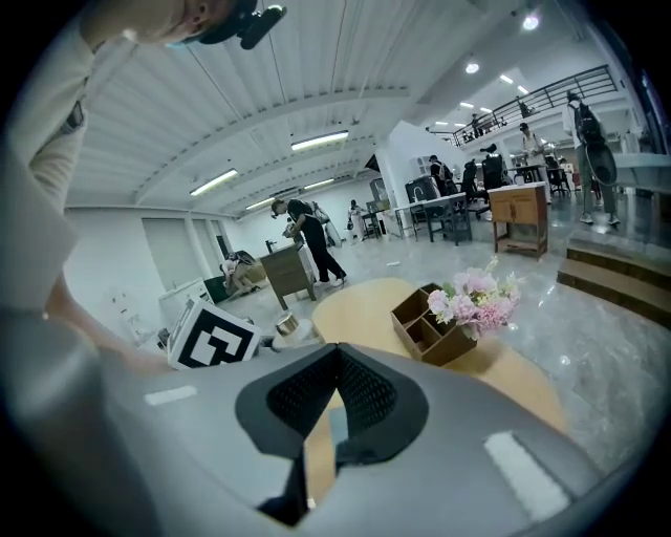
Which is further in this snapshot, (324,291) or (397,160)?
(397,160)

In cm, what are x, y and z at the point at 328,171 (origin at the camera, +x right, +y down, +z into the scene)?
(-29.8, -306.6, 469.2)

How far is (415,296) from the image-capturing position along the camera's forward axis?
1.455ft

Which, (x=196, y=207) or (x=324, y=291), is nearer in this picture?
(x=324, y=291)

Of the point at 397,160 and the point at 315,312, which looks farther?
the point at 397,160

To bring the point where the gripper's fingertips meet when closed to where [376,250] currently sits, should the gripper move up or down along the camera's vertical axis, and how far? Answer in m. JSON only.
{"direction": "up", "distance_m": 0.389}

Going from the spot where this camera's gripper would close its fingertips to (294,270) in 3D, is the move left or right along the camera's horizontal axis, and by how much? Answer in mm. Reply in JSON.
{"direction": "left", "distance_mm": 506}

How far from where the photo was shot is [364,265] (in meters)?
2.651

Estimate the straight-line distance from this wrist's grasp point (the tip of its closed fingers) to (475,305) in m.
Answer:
0.266

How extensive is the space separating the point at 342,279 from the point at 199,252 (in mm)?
4106

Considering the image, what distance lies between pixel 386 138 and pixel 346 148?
1015 mm

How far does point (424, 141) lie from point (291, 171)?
408.3 cm

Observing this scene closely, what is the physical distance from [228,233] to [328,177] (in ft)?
12.597

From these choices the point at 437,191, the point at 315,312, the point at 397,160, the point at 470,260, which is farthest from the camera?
the point at 397,160

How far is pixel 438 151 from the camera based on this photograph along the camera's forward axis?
3.758 m

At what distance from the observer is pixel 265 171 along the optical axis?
132.17 inches

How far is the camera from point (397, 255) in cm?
257.5

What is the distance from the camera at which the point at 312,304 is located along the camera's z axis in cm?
186.0

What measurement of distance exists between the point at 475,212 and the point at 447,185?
107.2cm

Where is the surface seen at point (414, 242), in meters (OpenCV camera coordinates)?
(1.533, -0.456, 2.955)

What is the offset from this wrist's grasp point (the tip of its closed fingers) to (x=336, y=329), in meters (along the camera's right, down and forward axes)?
(0.000, 0.189, 0.463)

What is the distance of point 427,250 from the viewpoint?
234.2 centimetres

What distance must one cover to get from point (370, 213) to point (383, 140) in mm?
2070

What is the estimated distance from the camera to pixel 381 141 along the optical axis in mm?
3232

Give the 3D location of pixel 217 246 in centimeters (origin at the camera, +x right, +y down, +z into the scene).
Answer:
(-386.9, -60.0, 435.1)

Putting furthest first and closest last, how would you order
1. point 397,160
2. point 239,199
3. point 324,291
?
point 239,199, point 397,160, point 324,291

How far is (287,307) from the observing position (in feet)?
6.545
